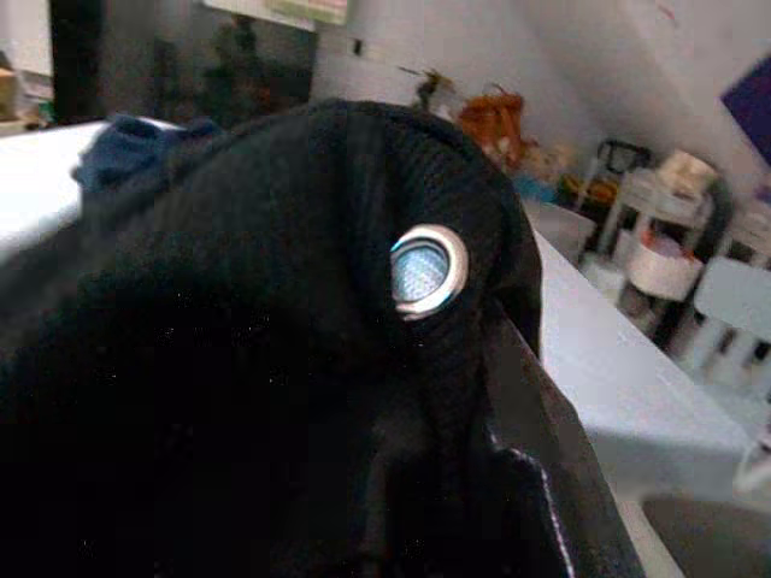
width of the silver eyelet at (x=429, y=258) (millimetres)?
10 mm
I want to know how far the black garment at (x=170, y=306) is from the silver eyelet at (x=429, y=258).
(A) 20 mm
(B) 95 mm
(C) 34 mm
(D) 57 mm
(C)
